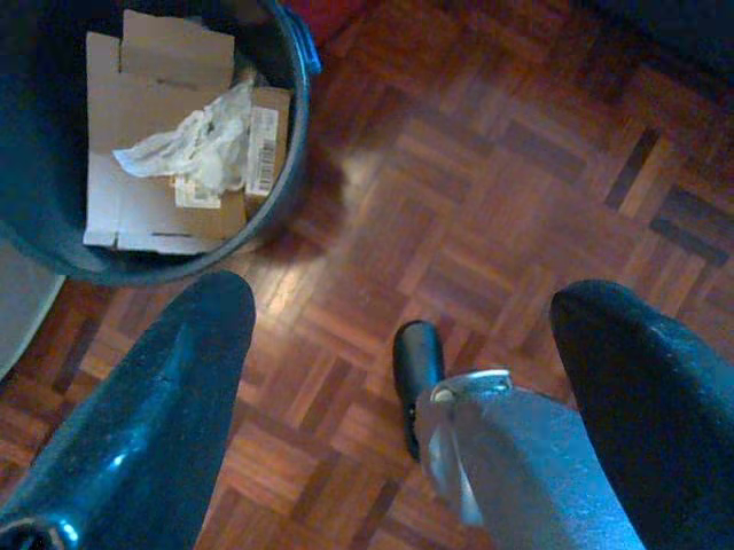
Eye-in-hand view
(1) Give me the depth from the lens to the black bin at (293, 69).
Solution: Close to 16 in.
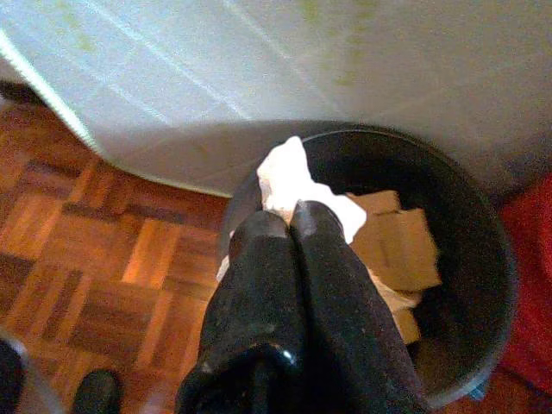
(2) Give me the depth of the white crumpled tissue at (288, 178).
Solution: Close to 4 in.
